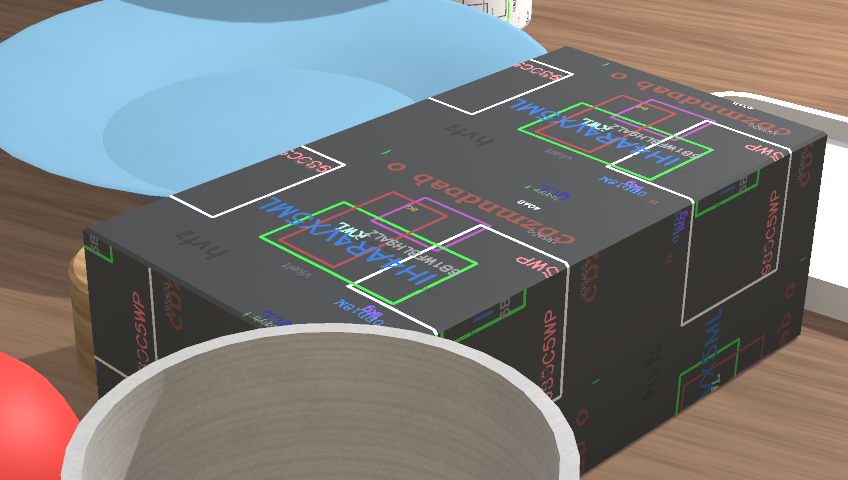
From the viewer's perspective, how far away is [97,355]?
37.4 centimetres

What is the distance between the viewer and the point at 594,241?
35.6cm

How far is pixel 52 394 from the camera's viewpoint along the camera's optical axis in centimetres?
32.0

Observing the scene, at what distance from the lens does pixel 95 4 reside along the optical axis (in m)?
0.597

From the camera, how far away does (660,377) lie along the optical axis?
0.391 meters

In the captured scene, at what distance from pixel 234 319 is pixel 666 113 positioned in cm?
14.5

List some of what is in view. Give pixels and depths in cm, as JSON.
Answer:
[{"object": "plate", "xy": [227, 81], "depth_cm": 58.6}]

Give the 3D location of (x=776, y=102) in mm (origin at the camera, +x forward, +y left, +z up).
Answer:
(557, -120, 47)

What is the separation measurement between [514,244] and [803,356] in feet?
0.374

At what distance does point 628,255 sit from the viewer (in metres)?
0.363

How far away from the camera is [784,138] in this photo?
407 mm

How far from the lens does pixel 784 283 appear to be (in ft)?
1.383

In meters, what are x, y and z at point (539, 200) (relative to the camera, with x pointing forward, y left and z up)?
(0.374, -0.026, 0.009)

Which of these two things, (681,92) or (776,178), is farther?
(681,92)

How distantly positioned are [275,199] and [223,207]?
0.040 feet

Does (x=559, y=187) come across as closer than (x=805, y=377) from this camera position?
Yes
